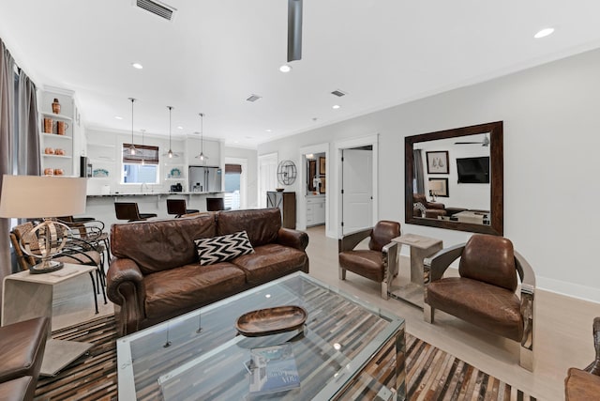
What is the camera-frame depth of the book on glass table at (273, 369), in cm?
123.1
